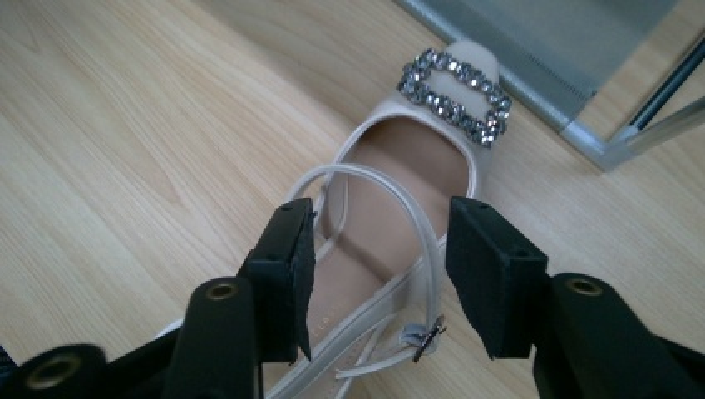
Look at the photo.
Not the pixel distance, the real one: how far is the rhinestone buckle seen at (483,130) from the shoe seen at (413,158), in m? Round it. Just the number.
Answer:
0.04
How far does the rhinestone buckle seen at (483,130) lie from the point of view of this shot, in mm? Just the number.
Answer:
176
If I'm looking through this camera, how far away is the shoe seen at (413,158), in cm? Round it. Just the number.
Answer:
19
